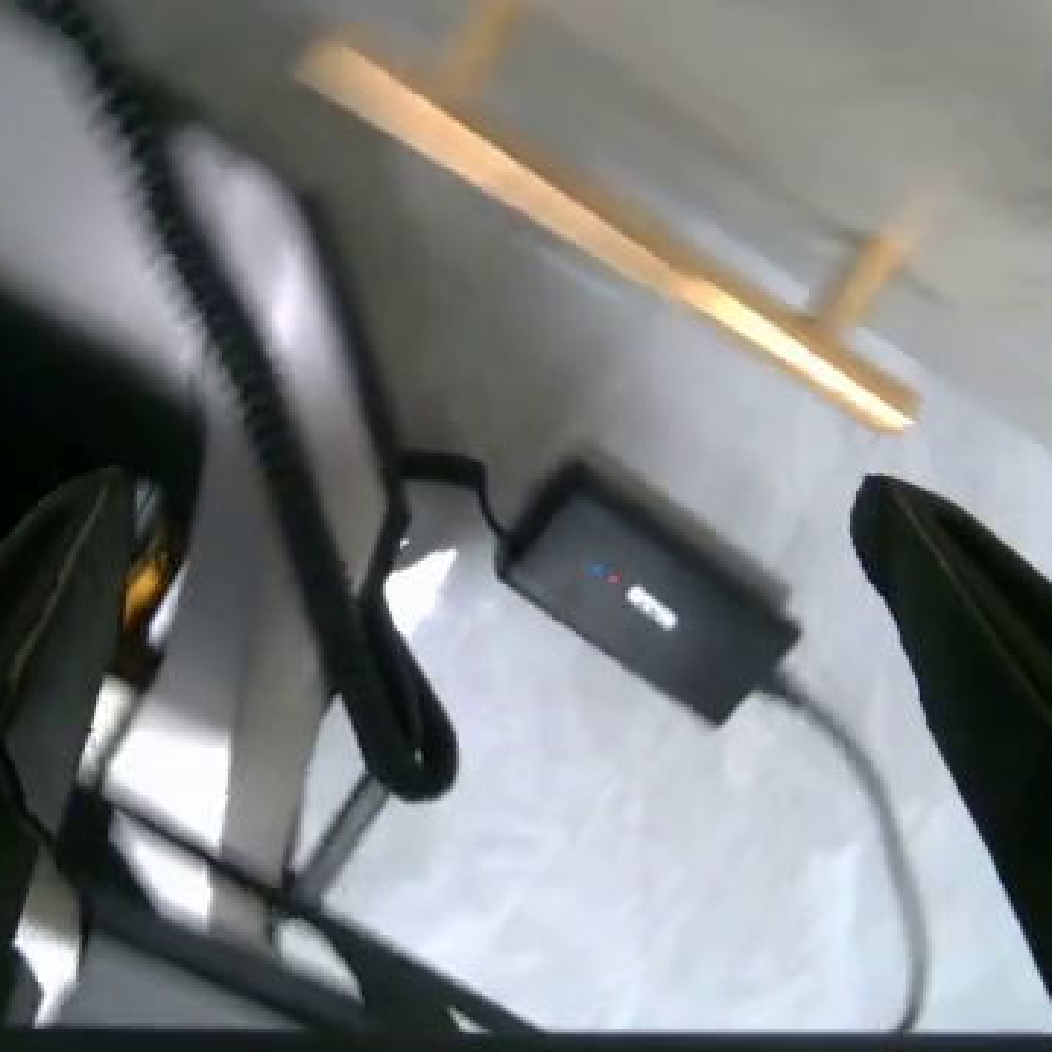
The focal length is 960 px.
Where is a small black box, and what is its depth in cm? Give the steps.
Position in the image: (656, 585)
Edges: (528, 507), (771, 674)
Span in pixels = √((771 - 528)² + (674 - 507)²) = 295 px
Physical span ≈ 23.1 cm
Depth = focal length · physical span / span in pixels = 960 · 23.1 / 295 = 75.2 cm
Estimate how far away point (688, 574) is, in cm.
69.6
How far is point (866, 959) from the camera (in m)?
0.851
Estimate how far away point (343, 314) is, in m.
0.423
